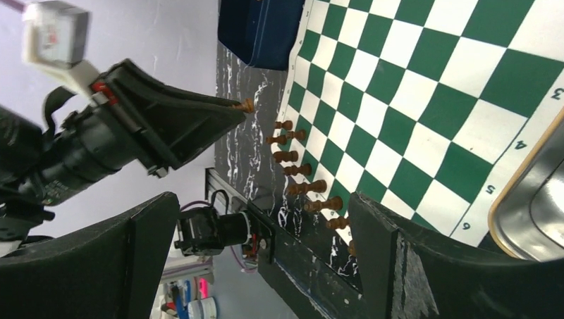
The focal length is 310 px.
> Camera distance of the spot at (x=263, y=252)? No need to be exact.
571 millimetres.
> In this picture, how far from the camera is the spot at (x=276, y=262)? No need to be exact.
535 millimetres.
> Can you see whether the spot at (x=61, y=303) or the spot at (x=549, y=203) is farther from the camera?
The spot at (x=549, y=203).
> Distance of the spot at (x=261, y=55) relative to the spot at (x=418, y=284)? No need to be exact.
409 millimetres.
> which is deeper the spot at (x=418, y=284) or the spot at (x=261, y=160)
The spot at (x=261, y=160).
